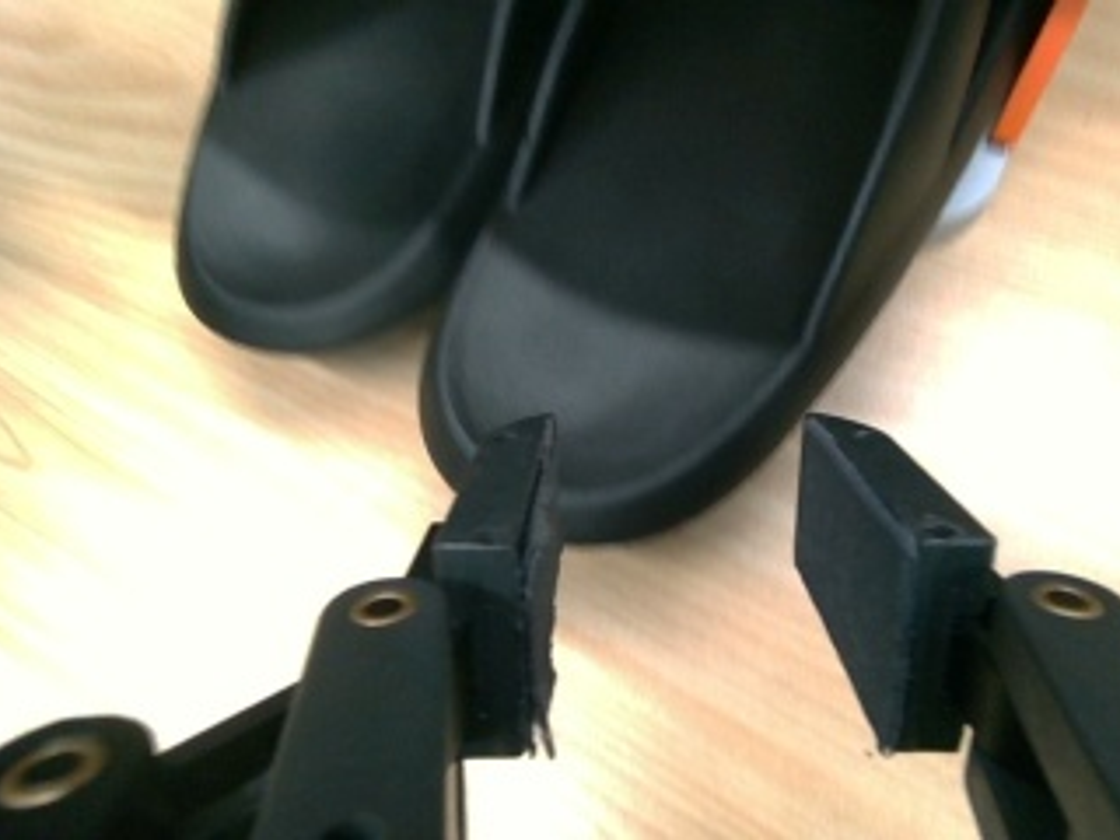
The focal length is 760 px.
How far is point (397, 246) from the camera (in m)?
0.194
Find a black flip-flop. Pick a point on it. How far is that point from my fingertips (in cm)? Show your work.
Where the fingertips would meet: at (677, 478), depth ~ 11.2 cm
Black flip-flop: at (376, 89), depth ~ 19.9 cm
Forward = object depth - fingertip depth = 19.9 - 11.2 = 8.7 cm
Right of the fingertips ~ -7.2 cm
Down from the fingertips ~ -9.6 cm
Total distance = sqrt(forward**2 + right**2 + down**2) = sqrt(8.7**2 + (-7.2)**2 + (-9.6)**2) = 14.8 cm
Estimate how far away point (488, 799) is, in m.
0.176
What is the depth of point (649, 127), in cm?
18.7
